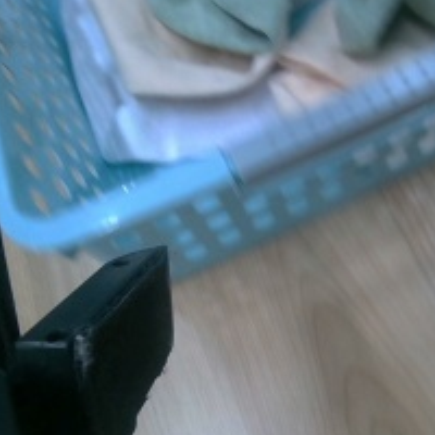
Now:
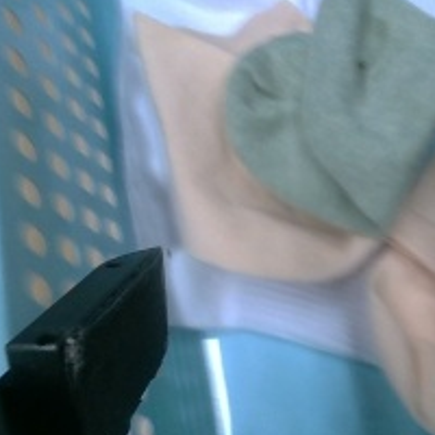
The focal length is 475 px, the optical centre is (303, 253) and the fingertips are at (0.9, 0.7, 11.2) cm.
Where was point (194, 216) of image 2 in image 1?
[130, 61]
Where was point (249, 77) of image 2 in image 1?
out of view
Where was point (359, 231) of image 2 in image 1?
[258, 49]
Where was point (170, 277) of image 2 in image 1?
[119, 124]
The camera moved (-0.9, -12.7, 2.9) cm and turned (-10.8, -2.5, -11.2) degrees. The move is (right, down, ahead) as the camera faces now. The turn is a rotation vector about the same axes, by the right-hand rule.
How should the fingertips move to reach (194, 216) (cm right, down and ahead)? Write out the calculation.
Match in image 1: (130, 61)
Lens distortion: small
Corrected for the turn = (130, 61) rotated by (10.8, 2.5, 11.2) degrees = (189, -81)
Disparity in y = -81 − 216 = -297 px
Pixels from centre = -81 − 253 = -334 px
Depth = (focal length × move down − pixels from centre × move ahead) ÷ disparity = (475 × (-12.7) − (-334) × 2.9) ÷ (-297) = (-6032.5 − (-968.6)) ÷ (-297) = -5063.9 ÷ (-297) = 17.1 cm
Right of the camera = (x − centre x) × depth ÷ focal length = (194 − 303) × 17.1 ÷ 475 = -3.9 cm
Down from the camera = (y − centre y) × depth ÷ focal length = (216 − 253) × 17.1 ÷ 475 = -1.3 cm
From the fingertips = (right, down, depth) − fingertips = (-3.9, -1.3, 17.1) − (0.9, 0.7, 11.2) = (-4.8, -2.0, 5.9) cm
Would closing now pinch that exact spot? no
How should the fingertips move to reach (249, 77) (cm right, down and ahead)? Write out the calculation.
Match in image 1: out of view, so can't triangulate
Estimated depth ≈ 17.8 cm
Right of the camera = (x − centre x) × depth ÷ focal length = (249 − 303) × 17.8 ÷ 475 = -2.0 cm
Down from the camera = (y − centre y) × depth ÷ focal length = (77 − 253) × 17.8 ÷ 475 = -6.6 cm
From the fingertips = (right, down, depth) − fingertips = (-2.0, -6.6, 17.8) − (0.9, 0.7, 11.2) = (-2.9, -7.3, 6.6) cm
Would closing now pinch that exact spot? no
